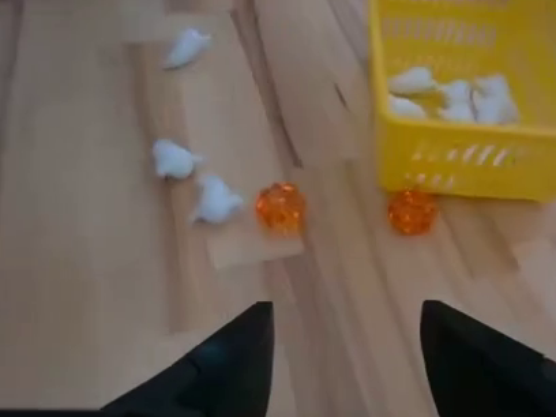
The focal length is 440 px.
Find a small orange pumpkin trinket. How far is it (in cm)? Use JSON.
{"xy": [280, 206], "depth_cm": 20.6}
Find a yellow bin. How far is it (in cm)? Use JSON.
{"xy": [522, 37], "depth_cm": 26.8}
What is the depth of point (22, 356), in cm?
17.0
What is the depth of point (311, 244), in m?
0.210
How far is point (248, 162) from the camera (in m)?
0.235
